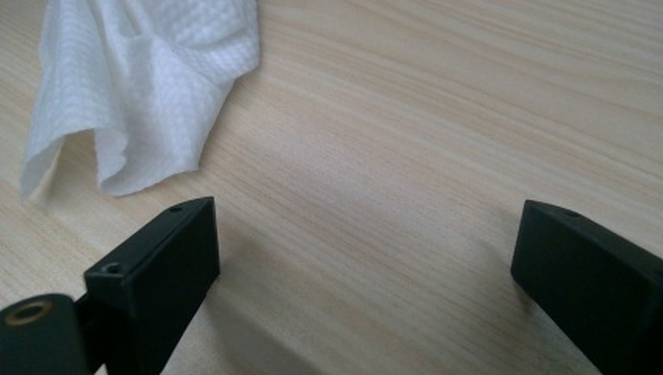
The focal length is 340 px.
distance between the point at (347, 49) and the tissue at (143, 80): 7.9 cm.
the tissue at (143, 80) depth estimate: 11.5 cm.
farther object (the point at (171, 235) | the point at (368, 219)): The point at (368, 219).
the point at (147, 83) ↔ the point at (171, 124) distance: 1.8 cm.
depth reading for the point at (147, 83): 11.5 cm.
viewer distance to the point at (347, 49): 14.3 cm.
